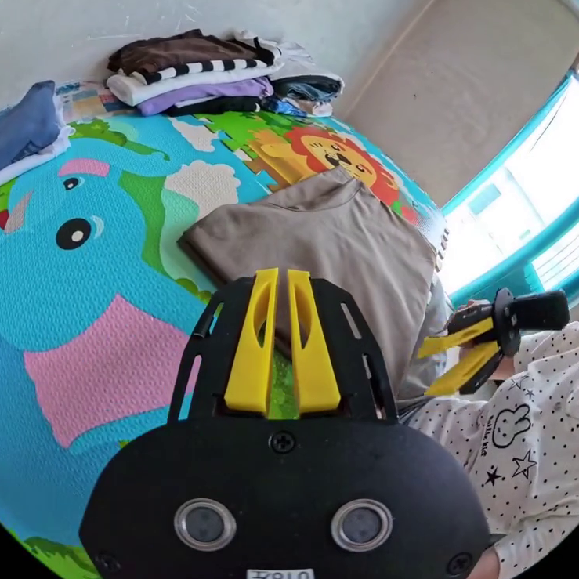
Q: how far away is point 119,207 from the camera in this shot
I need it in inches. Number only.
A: 10.2
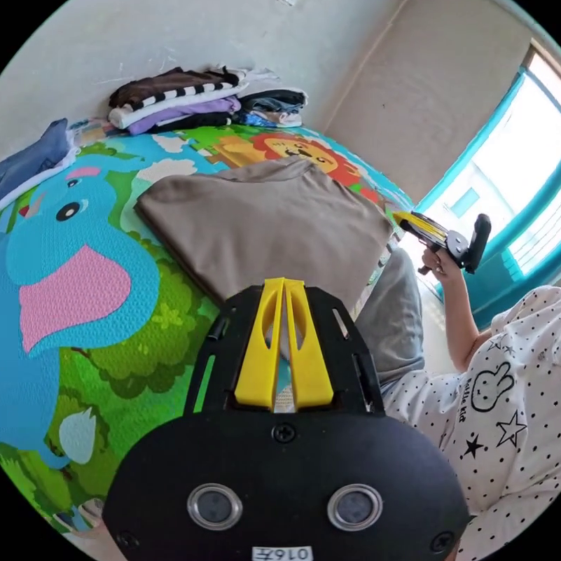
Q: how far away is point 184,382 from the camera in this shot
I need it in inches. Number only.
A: 7.5
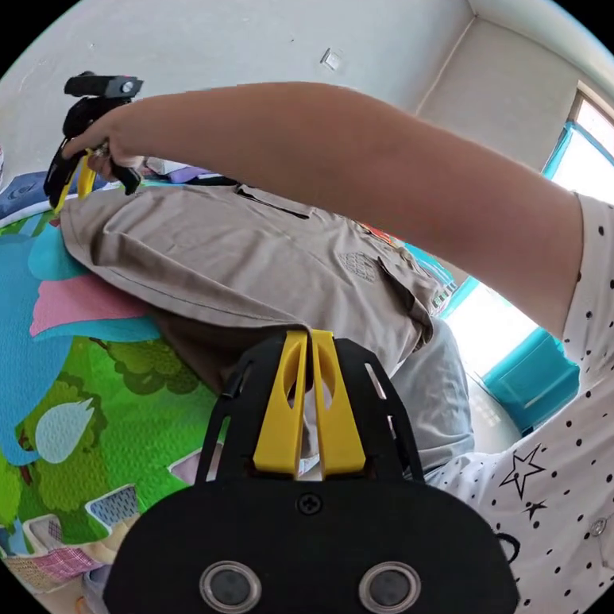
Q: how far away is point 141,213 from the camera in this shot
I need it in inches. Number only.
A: 16.3
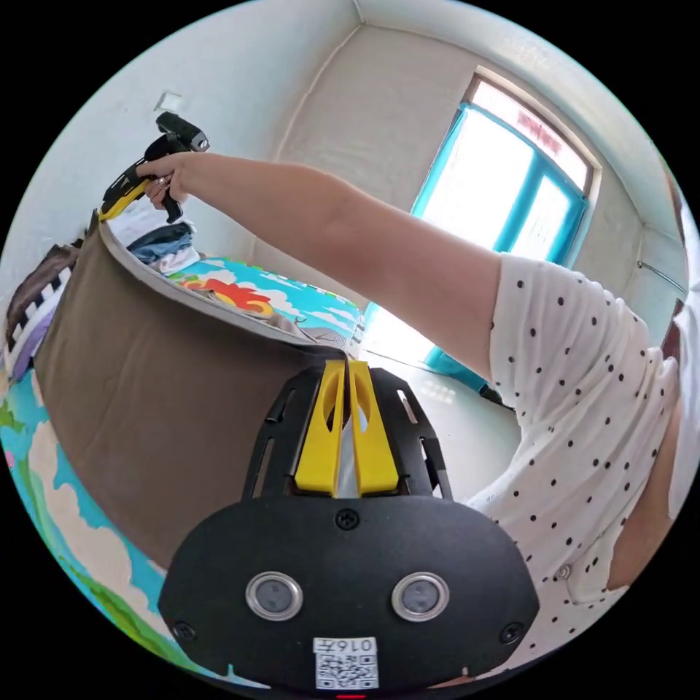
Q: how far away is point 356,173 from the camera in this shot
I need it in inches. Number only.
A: 50.8
